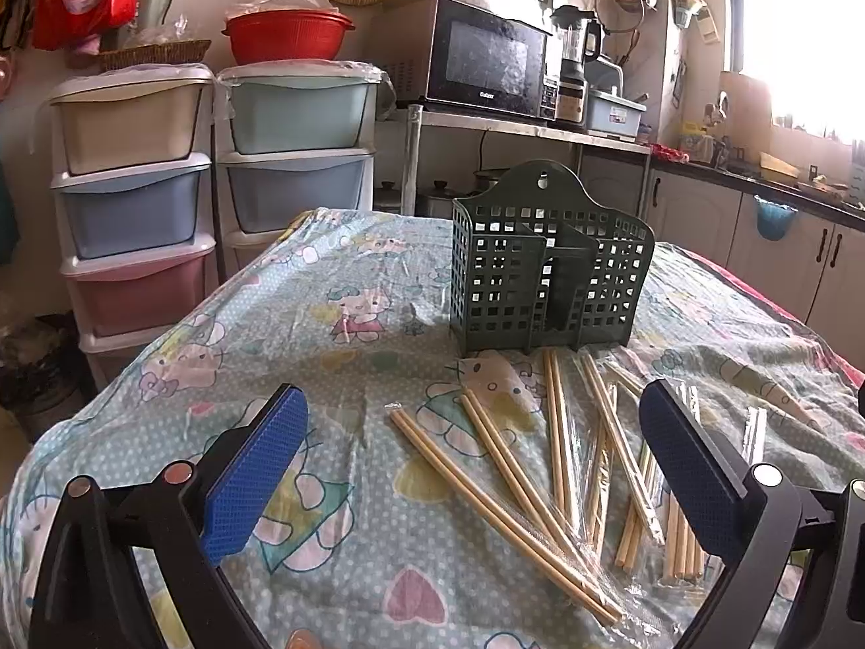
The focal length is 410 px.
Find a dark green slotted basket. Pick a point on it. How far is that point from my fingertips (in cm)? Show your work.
Where the fingertips would meet: at (466, 387), depth ~ 13.1 cm
Dark green slotted basket: at (550, 265), depth ~ 34.0 cm
Ahead = object depth - fingertip depth = 34.0 - 13.1 = 20.9 cm
Right of the fingertips ~ 7.1 cm
Down from the fingertips ~ -4.7 cm
Distance = sqrt(ahead**2 + right**2 + down**2) = sqrt(20.9**2 + 7.1**2 + (-4.7)**2) = 22.6 cm
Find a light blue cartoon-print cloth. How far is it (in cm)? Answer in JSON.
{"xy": [421, 608], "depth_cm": 13.4}
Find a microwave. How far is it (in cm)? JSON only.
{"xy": [443, 51], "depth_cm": 82.0}
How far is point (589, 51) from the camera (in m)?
1.172
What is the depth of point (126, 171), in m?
0.512
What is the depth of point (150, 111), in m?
0.510
